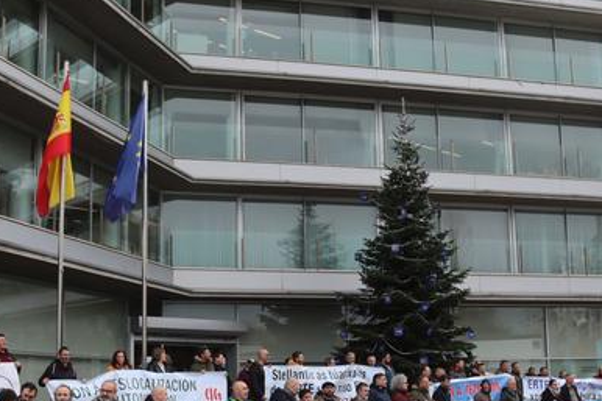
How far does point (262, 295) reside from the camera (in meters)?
27.8

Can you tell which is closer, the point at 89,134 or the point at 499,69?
the point at 89,134

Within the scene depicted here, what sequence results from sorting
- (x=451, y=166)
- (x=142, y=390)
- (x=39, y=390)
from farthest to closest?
(x=451, y=166) → (x=39, y=390) → (x=142, y=390)

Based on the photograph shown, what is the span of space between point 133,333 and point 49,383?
1282 cm

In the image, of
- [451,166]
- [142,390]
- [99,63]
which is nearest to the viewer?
[142,390]

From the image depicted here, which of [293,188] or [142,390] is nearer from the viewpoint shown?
[142,390]

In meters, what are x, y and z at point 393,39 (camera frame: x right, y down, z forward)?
(3.15, -5.48, 31.67)

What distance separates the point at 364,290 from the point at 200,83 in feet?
27.8

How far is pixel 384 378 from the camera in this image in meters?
17.1

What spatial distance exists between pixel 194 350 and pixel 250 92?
852cm

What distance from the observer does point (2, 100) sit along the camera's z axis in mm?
20363

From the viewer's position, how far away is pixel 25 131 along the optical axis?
2207 cm

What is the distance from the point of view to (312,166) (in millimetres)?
29225

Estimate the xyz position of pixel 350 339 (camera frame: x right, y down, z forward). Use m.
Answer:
(1.41, 4.01, 26.16)

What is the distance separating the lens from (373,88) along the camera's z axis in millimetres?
30383

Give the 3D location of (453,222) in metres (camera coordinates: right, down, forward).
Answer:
(5.19, 0.77, 31.53)

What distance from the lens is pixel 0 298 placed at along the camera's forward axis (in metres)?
20.9

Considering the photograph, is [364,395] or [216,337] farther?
[216,337]

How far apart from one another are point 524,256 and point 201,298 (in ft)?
37.8

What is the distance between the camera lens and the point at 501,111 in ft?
108

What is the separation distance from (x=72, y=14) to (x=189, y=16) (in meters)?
6.09

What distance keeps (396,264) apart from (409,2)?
10.8 meters

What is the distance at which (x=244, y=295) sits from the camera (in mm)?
27641
